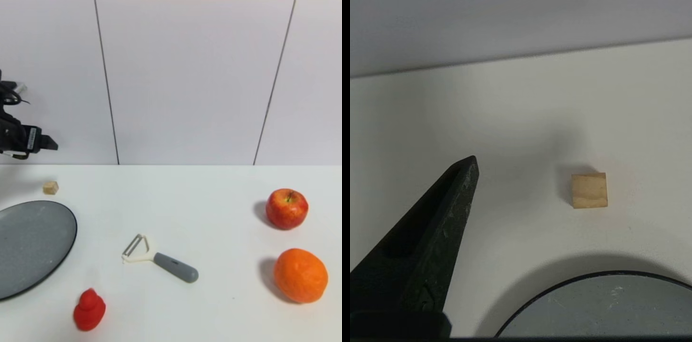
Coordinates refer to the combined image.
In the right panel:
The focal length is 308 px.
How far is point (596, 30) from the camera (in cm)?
25.3
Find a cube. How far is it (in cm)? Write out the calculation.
Position in the image: (590, 190)
Edge pixels: (570, 191), (607, 189)
Apparent size = sqrt((607 - 570)**2 + (191 - 189)**2) = 37 px
True size ~ 2.7 cm
Depth = focal length * true size / apparent size = 308 * 2.7 / 37 = 22.5 cm
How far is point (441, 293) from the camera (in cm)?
8.2
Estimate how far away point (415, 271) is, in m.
0.069
